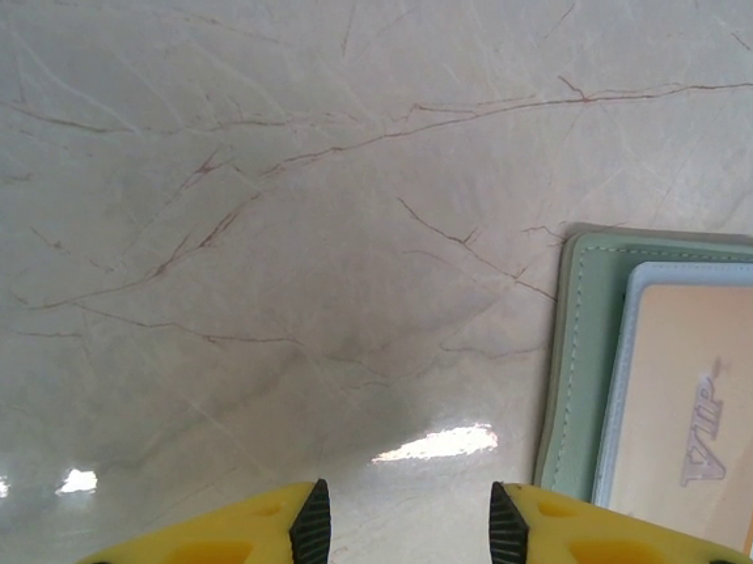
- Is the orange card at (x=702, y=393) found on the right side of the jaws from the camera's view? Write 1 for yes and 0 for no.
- 1
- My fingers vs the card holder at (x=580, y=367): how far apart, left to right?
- right by 40mm
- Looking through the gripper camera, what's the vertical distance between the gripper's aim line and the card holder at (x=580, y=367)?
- up by 9mm
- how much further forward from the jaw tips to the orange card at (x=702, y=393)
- around 45mm
